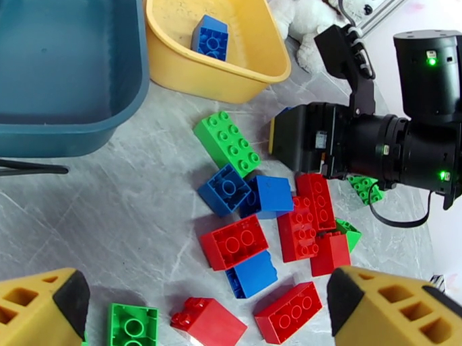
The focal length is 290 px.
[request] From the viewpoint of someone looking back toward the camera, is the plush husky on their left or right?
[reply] Left
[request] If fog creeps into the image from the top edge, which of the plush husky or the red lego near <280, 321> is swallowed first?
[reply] The plush husky
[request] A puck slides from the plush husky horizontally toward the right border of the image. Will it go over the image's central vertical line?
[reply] No
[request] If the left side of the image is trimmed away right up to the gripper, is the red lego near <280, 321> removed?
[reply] No
